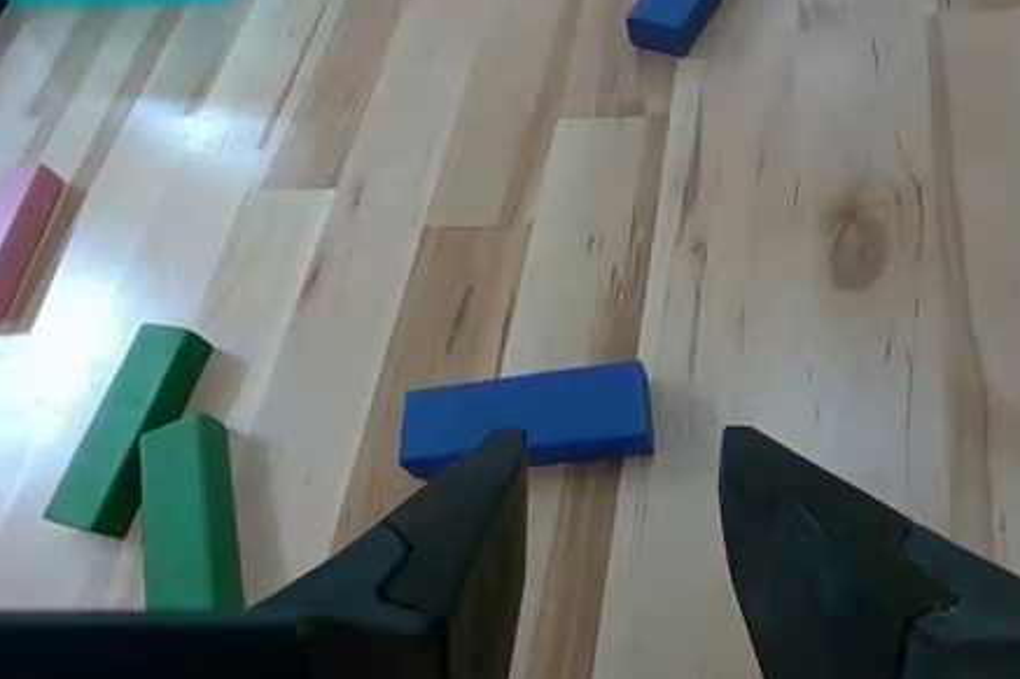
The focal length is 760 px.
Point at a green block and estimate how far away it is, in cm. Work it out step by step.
Position in the image: (99, 493)
Edge pixels: (82, 528), (181, 330)
Span in the image = sqrt((181 - 82)^2 + (528 - 330)^2) = 221 px
Physical span: about 7.3 cm
Distance = focal length * physical span / span in the image = 760 * 7.3 / 221 = 25.1 cm
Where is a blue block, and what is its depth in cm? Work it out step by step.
Position in the image: (582, 409)
Edge pixels: (402, 432), (650, 407)
Span in the image = sqrt((650 - 402)^2 + (432 - 407)^2) = 249 px
Physical span: about 7.5 cm
Distance = focal length * physical span / span in the image = 760 * 7.5 / 249 = 22.9 cm
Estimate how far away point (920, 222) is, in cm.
23.5
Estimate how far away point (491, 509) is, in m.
0.08
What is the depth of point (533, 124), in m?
0.29
